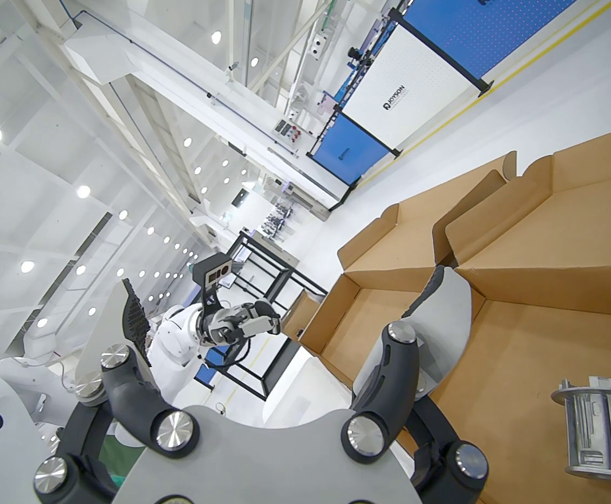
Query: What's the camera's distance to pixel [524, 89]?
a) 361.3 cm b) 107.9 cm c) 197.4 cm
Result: c
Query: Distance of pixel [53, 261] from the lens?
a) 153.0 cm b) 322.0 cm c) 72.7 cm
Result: b
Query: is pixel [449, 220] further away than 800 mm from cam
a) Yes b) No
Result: b
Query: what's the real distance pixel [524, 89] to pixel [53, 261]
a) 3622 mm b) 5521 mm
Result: b
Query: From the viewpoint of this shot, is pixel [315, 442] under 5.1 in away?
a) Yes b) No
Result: a
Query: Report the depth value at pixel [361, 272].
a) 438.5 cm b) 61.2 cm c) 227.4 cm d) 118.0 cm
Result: b
